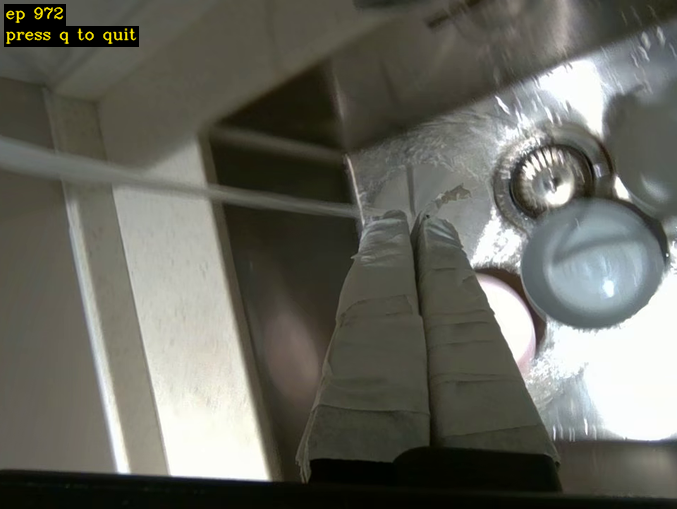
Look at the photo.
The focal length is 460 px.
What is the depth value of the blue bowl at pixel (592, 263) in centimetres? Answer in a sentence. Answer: I'd estimate 43.6 centimetres.
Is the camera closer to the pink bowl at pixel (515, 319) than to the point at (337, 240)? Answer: Yes.
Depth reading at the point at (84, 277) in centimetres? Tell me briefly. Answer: 50.0 centimetres, roughly.
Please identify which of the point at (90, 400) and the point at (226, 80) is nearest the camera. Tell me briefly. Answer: Closer: the point at (226, 80)
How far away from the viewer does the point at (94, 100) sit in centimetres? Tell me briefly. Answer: 53.4 centimetres from the camera.
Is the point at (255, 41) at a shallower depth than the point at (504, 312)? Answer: Yes.
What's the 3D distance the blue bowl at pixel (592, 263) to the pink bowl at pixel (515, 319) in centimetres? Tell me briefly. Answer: ~9.7 centimetres
